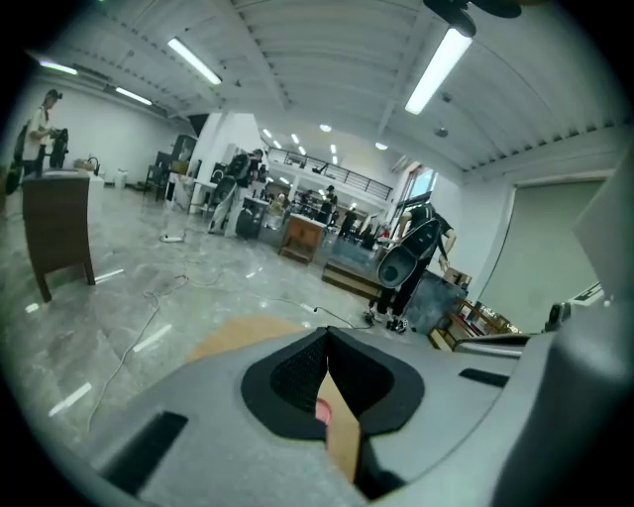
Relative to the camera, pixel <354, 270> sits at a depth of 2.57 m.
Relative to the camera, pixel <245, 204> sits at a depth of 2.46 m.
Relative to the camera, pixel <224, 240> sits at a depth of 2.13 m.
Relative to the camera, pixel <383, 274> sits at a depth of 1.45 m.
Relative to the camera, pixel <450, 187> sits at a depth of 2.49 m.
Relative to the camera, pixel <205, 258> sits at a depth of 1.44 m.
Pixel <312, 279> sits 2.12 m from the camera.
